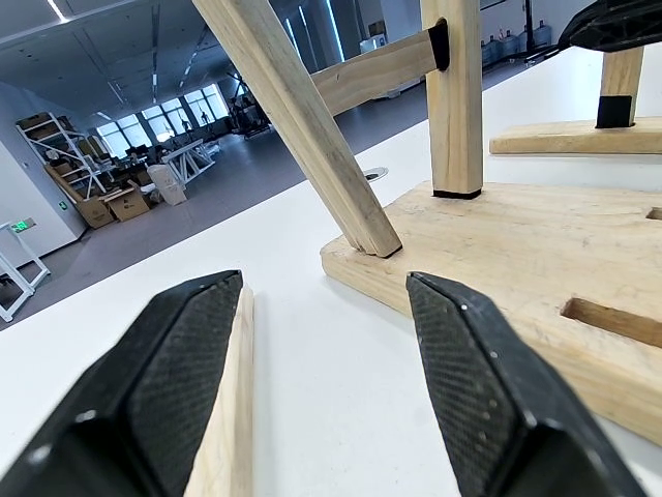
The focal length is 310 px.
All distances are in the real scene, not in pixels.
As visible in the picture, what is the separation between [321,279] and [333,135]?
13.2cm

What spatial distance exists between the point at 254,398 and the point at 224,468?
5.7cm

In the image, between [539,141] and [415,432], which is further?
[539,141]

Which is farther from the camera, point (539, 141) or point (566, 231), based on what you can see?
point (539, 141)

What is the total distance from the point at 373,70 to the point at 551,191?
0.146m

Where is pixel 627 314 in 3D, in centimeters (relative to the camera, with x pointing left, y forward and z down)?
(-12.2, 12.8, 2.0)

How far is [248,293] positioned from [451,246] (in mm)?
171

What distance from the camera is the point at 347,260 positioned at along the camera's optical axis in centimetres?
23.1

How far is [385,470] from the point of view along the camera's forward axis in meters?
0.135

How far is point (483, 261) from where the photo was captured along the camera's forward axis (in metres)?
0.181

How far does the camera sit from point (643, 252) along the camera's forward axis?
5.90 inches

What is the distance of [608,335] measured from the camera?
125mm

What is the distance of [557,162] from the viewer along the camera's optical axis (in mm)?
322

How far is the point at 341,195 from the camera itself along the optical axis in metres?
0.195

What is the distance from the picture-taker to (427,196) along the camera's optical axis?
0.282 m

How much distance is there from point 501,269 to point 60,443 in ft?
0.602

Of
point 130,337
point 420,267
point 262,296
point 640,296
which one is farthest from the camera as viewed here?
point 262,296

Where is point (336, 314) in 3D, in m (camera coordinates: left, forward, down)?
(-0.004, 0.235, 0.037)

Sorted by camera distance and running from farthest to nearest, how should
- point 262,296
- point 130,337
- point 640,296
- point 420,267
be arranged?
point 262,296 → point 420,267 → point 640,296 → point 130,337

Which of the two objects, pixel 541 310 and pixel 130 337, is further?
pixel 541 310

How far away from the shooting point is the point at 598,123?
0.300m

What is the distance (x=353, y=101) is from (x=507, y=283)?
0.140m

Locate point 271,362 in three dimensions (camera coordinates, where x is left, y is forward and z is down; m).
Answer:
(0.040, 0.211, 0.066)
